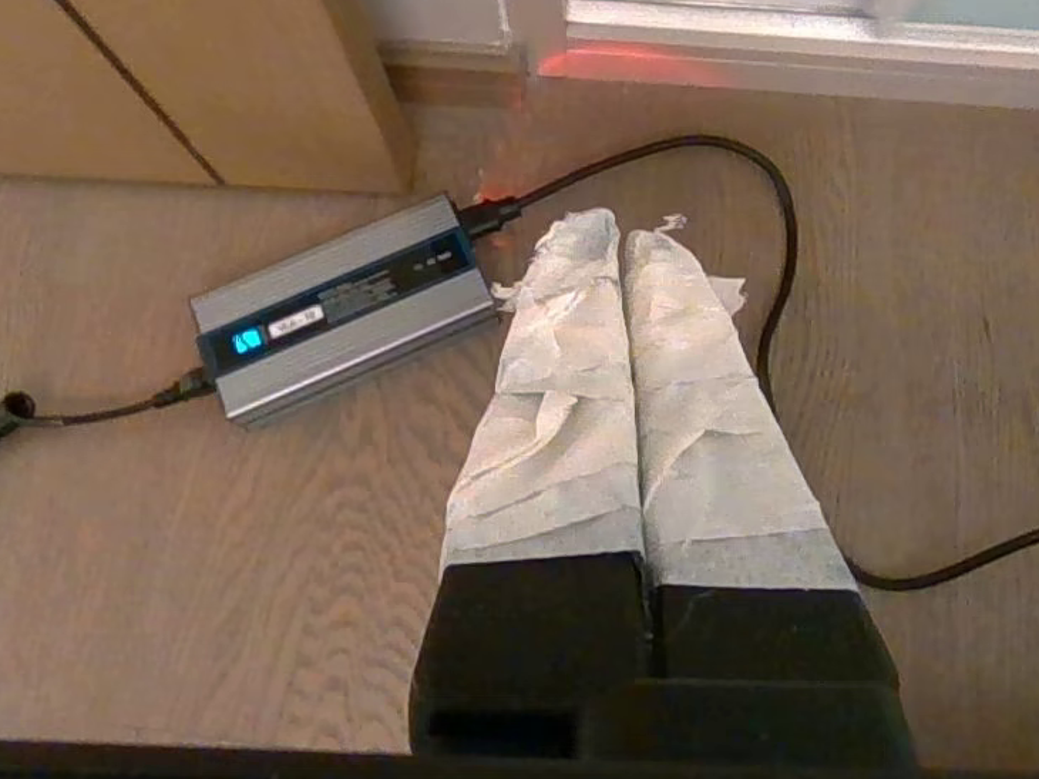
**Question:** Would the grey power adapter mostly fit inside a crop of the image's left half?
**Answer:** Yes

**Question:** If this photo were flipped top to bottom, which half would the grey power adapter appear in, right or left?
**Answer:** Left

